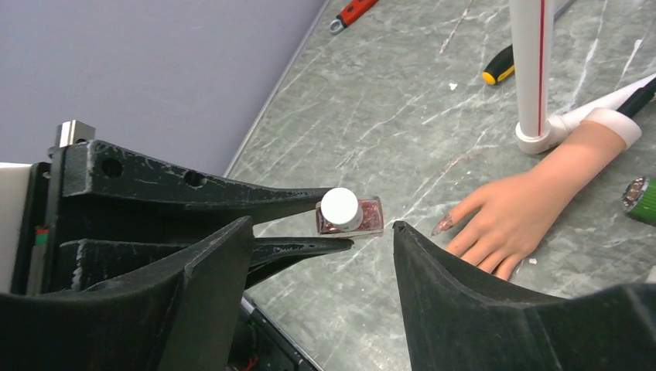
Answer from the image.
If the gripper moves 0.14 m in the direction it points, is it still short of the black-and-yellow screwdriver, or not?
yes

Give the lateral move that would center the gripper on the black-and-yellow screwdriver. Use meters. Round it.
0.22 m to the right

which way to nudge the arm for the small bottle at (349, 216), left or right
right

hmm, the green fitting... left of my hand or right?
right

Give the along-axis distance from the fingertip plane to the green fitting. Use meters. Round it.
approximately 0.11 m

